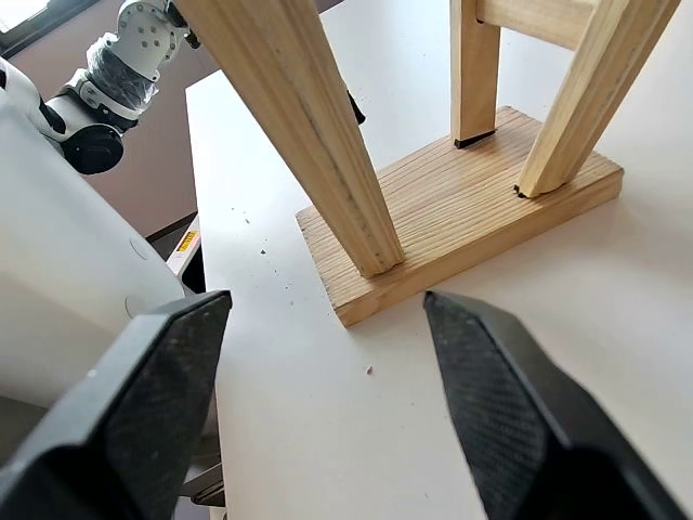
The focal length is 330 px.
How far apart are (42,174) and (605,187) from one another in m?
0.377

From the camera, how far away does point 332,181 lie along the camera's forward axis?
7.03 inches

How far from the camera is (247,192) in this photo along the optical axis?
0.448 metres

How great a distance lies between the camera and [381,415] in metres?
0.222

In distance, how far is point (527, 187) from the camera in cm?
24.5

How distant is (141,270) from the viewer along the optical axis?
241mm

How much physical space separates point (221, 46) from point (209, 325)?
0.099 m

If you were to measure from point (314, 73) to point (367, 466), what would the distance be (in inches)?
8.53

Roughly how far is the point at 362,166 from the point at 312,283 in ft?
0.506

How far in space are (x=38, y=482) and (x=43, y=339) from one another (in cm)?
13.9

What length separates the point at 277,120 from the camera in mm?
145

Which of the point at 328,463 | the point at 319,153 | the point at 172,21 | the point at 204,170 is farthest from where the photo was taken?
the point at 204,170

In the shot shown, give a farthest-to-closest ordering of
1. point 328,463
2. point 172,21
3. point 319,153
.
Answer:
1. point 172,21
2. point 328,463
3. point 319,153

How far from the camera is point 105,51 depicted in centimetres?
33.1

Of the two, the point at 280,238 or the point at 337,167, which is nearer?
the point at 337,167

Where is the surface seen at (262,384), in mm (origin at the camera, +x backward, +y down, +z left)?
(-268, 85, 62)

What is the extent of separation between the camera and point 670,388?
177mm

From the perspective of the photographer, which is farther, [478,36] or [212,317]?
[478,36]

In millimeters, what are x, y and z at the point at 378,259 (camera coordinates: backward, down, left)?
(-244, -15, -29)

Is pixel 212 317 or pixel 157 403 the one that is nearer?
pixel 157 403

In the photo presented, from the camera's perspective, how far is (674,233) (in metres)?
0.221

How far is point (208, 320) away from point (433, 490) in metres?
0.174

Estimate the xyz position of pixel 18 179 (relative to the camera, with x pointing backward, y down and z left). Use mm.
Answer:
(-175, -54, 172)
